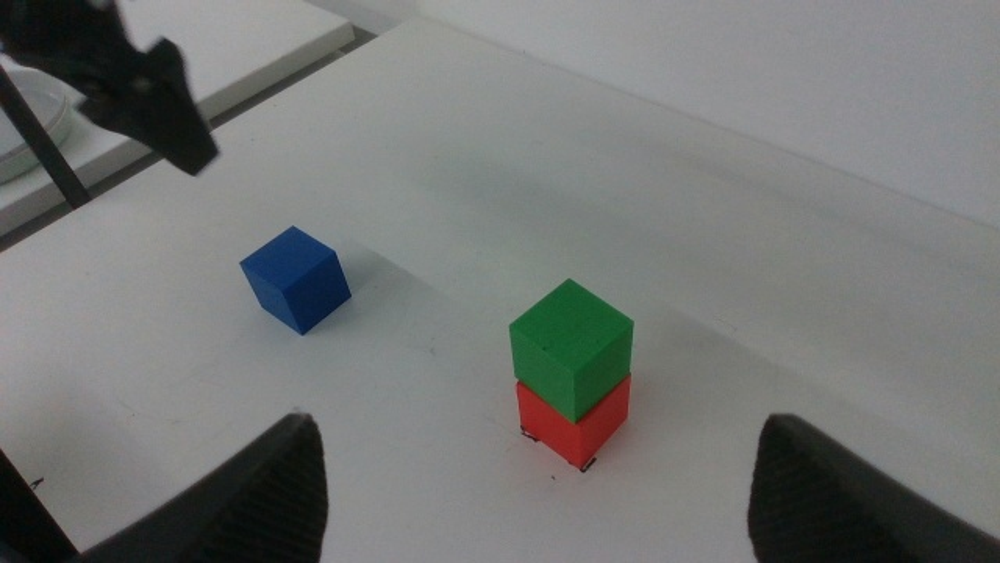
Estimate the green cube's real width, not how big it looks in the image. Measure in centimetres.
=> 6.7 centimeters
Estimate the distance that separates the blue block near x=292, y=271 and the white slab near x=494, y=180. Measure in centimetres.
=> 20.8 centimeters
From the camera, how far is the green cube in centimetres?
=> 38.6 centimeters
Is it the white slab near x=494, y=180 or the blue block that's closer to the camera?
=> the blue block
